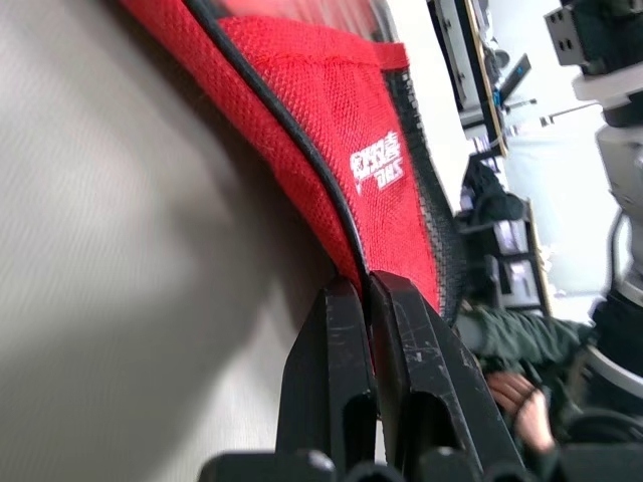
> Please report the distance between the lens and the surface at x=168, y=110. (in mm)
91
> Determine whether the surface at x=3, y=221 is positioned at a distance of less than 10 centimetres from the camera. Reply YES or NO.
YES
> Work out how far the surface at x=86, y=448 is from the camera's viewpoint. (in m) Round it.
0.07
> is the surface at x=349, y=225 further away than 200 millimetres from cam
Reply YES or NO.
NO
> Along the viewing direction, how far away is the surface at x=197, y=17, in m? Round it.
0.08
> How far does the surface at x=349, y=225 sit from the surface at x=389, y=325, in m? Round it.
0.03
